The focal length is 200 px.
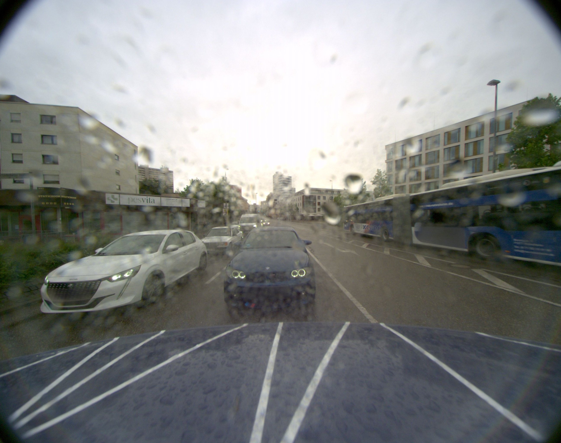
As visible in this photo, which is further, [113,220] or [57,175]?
[57,175]

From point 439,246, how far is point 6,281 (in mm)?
13598

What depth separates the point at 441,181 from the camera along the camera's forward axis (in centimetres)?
4138

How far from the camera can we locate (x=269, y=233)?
17.2 ft

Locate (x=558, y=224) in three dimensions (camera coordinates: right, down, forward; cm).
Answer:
(857, 3, 611)

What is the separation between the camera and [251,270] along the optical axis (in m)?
3.55

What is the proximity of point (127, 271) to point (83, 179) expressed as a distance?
36208 mm

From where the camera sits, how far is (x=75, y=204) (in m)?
11.4

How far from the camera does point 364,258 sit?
838 cm

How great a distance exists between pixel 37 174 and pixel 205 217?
22318mm

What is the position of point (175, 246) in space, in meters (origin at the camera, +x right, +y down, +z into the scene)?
(-2.91, 0.61, 5.41)

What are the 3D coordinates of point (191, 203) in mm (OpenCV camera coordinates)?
(-9378, -2134, 20461)

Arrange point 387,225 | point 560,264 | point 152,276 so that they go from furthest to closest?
point 387,225 → point 560,264 → point 152,276

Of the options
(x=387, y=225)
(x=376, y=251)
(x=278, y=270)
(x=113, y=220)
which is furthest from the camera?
(x=113, y=220)

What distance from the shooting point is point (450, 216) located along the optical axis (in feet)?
34.3

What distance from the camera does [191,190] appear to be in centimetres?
4186

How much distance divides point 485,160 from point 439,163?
6958 millimetres

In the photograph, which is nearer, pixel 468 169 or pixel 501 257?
pixel 501 257

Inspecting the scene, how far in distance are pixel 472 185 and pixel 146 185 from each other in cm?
7075

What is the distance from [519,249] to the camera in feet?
19.4

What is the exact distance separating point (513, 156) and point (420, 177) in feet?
127

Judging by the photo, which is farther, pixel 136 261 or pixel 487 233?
pixel 487 233

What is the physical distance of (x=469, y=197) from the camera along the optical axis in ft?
23.9
